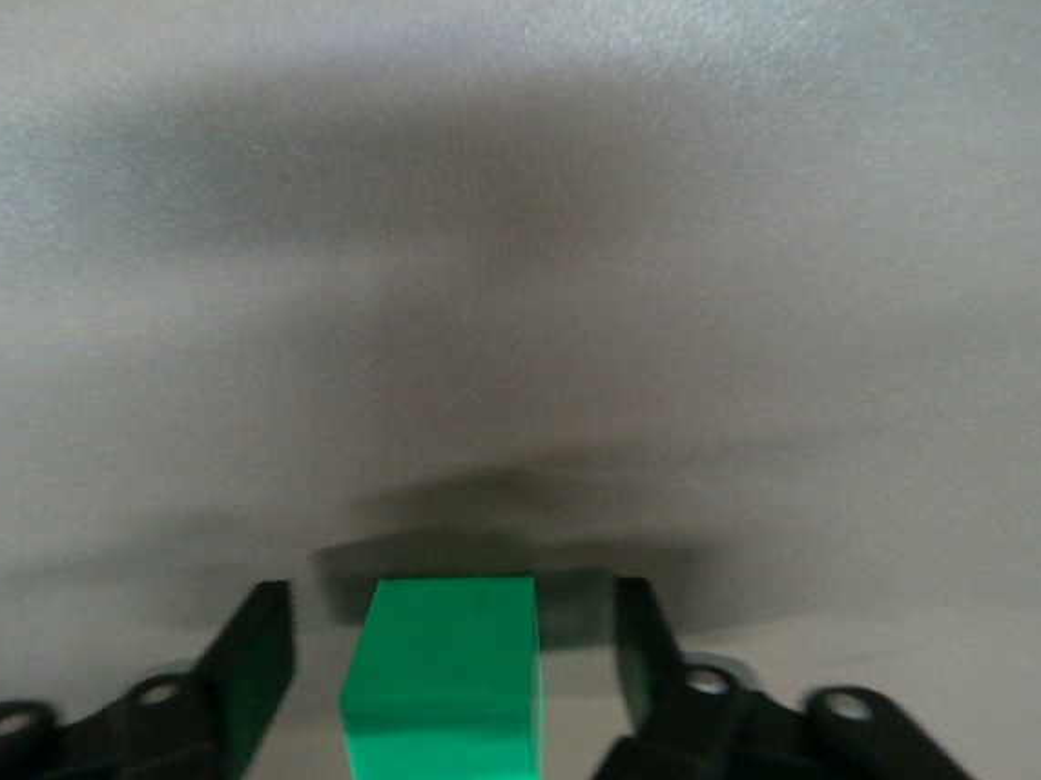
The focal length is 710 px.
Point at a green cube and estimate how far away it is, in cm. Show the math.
Location: (442, 691)
Edge pixels: (347, 679), (538, 679)
Size in pixels = 538 − 347 = 191 px
Actual size ≈ 3.6 cm
Depth = focal length × actual size ÷ size in pixels = 710 × 3.6 ÷ 191 = 13.4 cm
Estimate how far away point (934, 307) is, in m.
0.132
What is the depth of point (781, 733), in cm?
10.4
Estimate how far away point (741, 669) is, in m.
0.164
